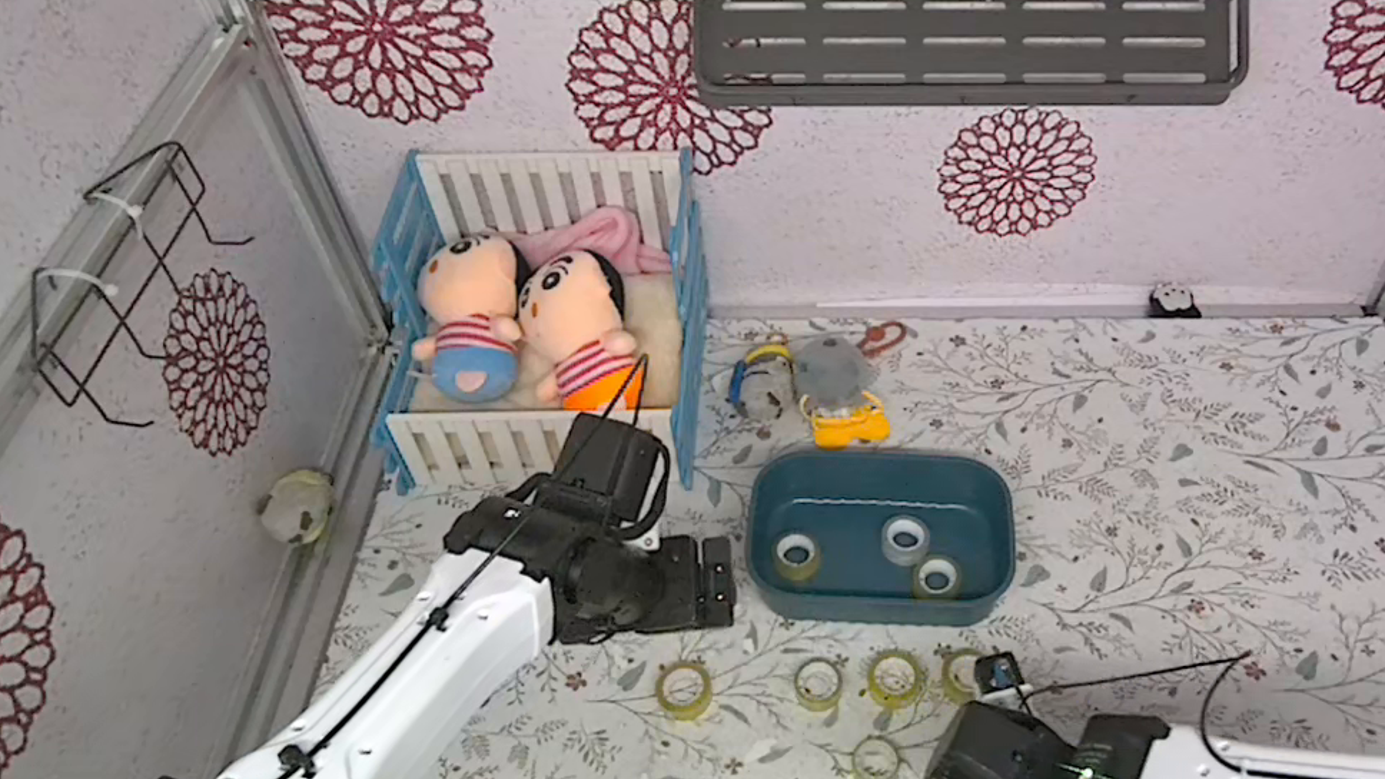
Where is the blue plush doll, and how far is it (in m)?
(471, 285), 1.074 m
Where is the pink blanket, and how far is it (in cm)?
(615, 232), 112.6 cm
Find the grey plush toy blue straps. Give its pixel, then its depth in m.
(763, 381), 1.112 m
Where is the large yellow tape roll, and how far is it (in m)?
(684, 690), 0.947 m
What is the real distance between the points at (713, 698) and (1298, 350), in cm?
76.6
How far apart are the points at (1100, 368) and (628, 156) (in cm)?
56.6
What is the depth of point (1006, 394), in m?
1.176
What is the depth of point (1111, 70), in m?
0.961
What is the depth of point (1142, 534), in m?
1.057
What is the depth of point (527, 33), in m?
1.015
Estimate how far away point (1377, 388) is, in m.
1.177
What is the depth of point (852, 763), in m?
0.893
